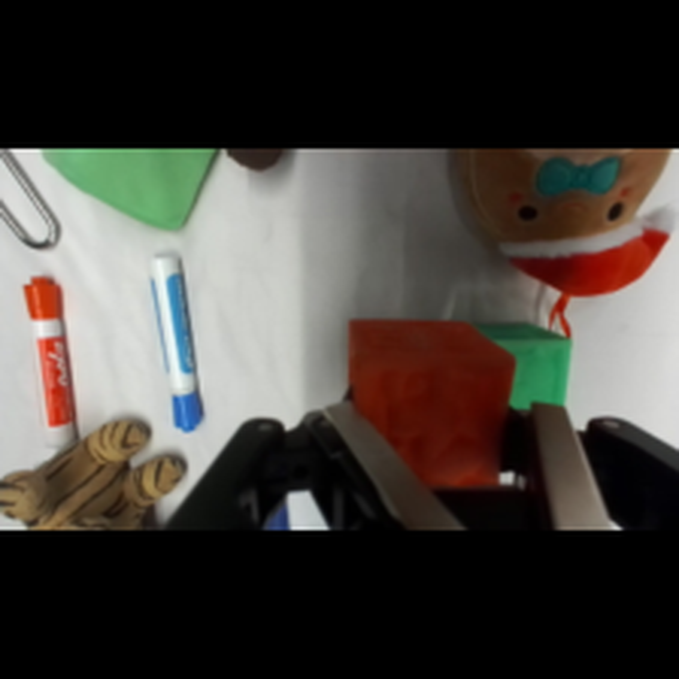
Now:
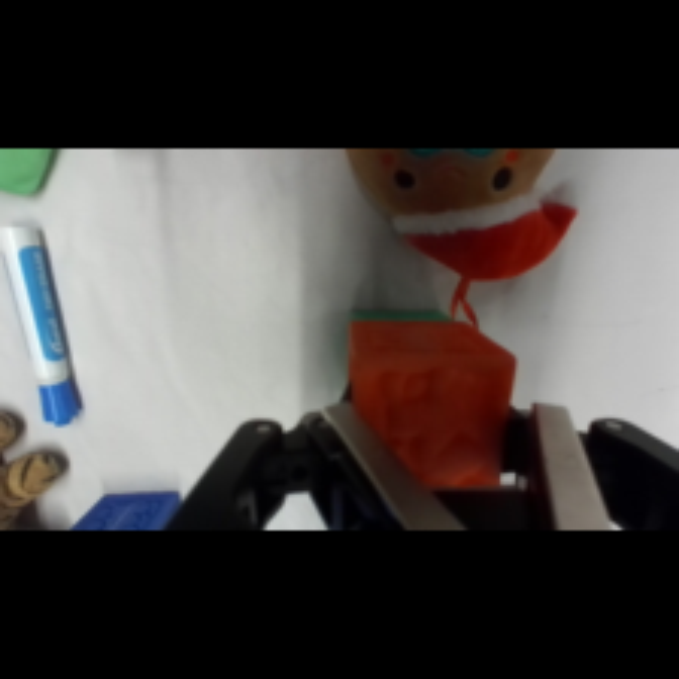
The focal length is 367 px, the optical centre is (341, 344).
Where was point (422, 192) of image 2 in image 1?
[543, 223]
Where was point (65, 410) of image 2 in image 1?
[192, 418]
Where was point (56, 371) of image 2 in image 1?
[187, 382]
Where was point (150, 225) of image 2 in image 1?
[274, 254]
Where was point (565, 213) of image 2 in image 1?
[660, 237]
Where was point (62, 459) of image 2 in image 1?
[183, 462]
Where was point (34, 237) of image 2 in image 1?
[177, 267]
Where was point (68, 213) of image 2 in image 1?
[204, 245]
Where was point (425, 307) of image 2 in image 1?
[516, 320]
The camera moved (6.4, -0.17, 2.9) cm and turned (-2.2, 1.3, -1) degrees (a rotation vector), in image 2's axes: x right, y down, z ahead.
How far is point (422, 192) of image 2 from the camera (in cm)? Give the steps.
In image 1: (543, 223)
Lens distortion: small
Corrected for the turn = (543, 223) rotated by (2.2, -1.3, 1) degrees = (537, 212)
Parallax in x = 537 - 422 = 115 px
Pixels from centre = 537 - 341 = 196 px
Depth = (focal length * move right - pixels from centre * move ahead) / parallax = (367 * 6.4 - 196 * 2.9) / 115 = (2348.8 - 568.4) / 115 = 1780.4 / 115 = 15.5 cm
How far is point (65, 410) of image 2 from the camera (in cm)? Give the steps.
In image 1: (192, 418)
Lens distortion: small
Corrected for the turn = (192, 418) rotated by (2.2, -1.3, 1) degrees = (182, 401)
Parallax in x = 182 - 65 = 117 px
Pixels from centre = 182 - 341 = -159 px
Depth = (focal length * move right - pixels from centre * move ahead) / parallax = (367 * 6.4 - (-159) * 2.9) / 117 = (2348.8 - (-461.1)) / 117 = 2809.9 / 117 = 24.0 cm
